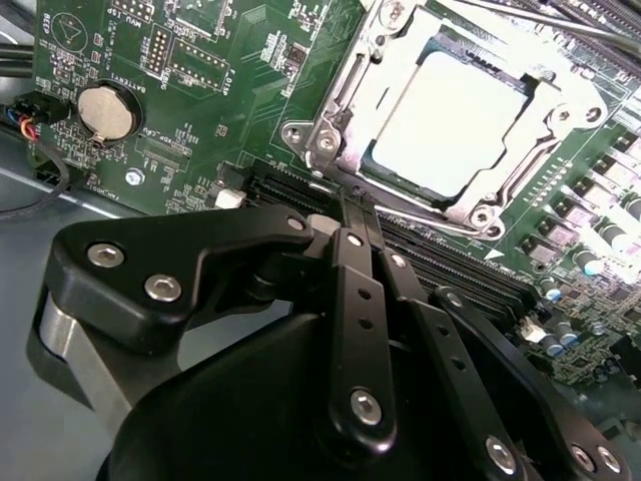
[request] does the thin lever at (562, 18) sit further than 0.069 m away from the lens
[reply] yes
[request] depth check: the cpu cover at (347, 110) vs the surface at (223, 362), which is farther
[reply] Probably the cpu cover at (347, 110).
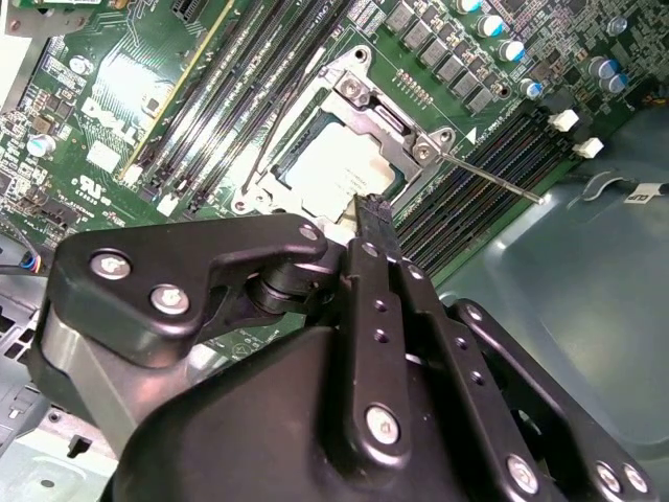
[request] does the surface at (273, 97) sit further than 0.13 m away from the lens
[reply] yes
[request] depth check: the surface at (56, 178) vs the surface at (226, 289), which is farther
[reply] Probably the surface at (56, 178).
